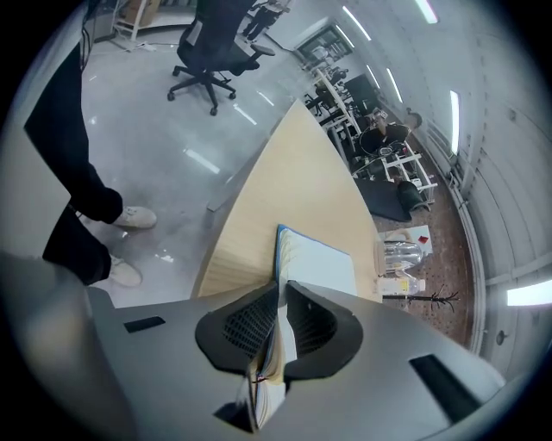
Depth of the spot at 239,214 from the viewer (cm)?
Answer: 9.8 cm
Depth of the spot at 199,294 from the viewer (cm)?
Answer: 8.3 cm
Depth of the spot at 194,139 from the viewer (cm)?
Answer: 74.3 cm
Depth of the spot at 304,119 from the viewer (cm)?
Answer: 22.4 cm
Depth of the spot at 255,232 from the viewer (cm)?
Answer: 10.6 cm
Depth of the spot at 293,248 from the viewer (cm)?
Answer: 13.2 cm
